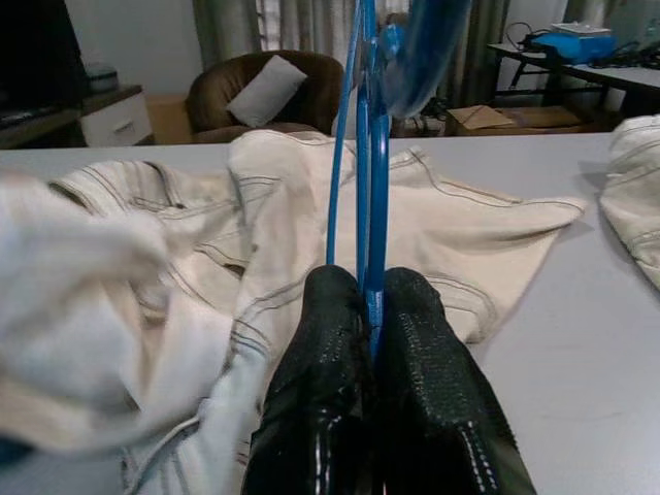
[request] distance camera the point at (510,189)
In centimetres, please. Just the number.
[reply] 48.0
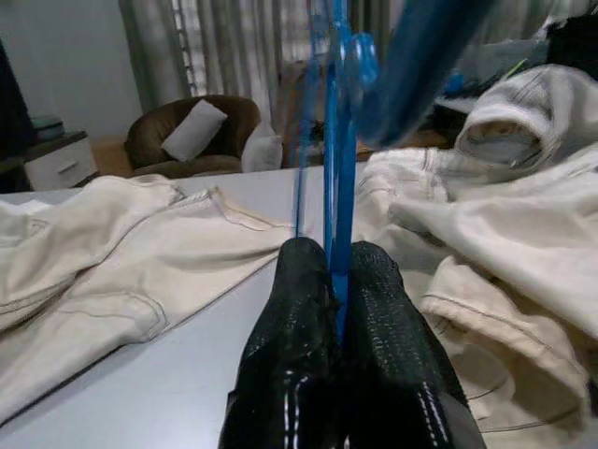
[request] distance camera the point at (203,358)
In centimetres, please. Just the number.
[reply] 30.4
